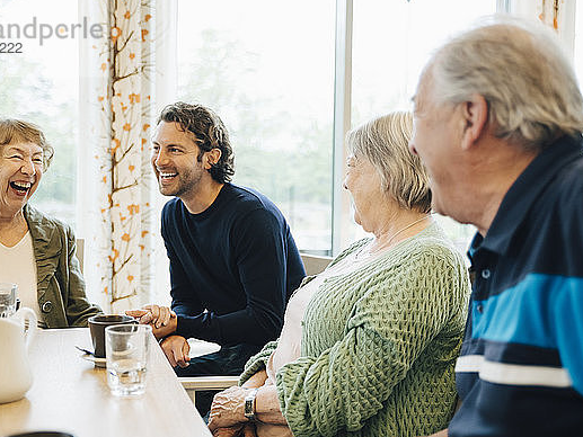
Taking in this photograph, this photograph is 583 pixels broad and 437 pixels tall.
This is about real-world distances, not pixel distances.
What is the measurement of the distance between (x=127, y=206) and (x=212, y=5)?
103cm

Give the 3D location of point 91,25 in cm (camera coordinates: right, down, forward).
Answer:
(-86, -84, 309)

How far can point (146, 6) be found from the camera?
10.3 feet

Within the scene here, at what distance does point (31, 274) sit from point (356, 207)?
1080 mm

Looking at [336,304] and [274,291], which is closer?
[336,304]

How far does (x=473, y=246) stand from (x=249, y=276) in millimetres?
1135

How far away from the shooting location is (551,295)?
0.88 metres

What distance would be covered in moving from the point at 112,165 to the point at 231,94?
67 cm

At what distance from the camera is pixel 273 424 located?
1.63 metres

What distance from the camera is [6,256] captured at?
7.05 feet

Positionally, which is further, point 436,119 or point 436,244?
point 436,244

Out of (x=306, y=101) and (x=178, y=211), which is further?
(x=306, y=101)

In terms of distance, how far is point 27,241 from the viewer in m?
2.21

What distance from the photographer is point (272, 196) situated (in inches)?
138

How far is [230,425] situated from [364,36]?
2.41 meters

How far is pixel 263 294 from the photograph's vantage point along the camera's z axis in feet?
7.23

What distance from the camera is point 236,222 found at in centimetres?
226

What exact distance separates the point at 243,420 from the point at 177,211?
1.03 meters

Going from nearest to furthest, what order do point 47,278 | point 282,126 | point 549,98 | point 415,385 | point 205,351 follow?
point 549,98 → point 415,385 → point 47,278 → point 205,351 → point 282,126

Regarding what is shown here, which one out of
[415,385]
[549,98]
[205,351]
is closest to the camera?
[549,98]

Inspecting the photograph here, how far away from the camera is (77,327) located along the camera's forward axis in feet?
7.15

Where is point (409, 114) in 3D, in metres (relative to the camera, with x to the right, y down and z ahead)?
(0.26, -0.23, 1.60)

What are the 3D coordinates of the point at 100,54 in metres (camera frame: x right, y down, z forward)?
(-0.82, -0.71, 3.09)
